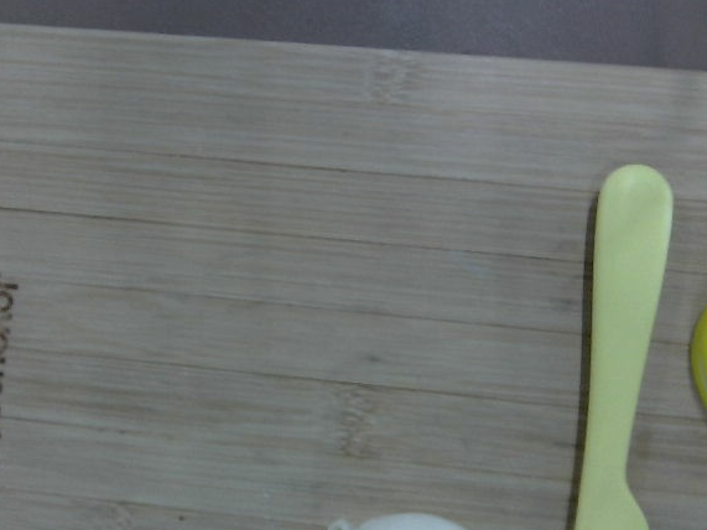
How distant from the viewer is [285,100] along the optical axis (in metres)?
0.192

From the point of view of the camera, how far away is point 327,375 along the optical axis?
7.30 inches

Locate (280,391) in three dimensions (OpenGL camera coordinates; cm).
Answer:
(-2.4, -4.1, -18.6)

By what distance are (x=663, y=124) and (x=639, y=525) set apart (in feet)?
0.402

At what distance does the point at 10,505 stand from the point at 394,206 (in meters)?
0.161

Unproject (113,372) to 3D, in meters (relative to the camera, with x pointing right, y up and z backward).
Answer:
(-0.079, -0.035, -0.188)

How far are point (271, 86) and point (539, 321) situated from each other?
11.7cm

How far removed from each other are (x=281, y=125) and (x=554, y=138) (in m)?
0.089

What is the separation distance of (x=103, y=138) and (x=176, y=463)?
111 mm

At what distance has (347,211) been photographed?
0.620 feet

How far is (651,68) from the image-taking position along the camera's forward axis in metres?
0.187

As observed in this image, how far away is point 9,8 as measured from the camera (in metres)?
0.201

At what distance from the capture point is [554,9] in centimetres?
19.6

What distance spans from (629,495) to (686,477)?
1.9 centimetres

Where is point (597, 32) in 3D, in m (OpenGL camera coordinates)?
(0.082, 0.078, -0.193)

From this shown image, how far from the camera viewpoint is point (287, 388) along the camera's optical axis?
0.186 meters

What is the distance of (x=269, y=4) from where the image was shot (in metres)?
0.200

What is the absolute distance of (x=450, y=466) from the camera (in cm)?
18.2
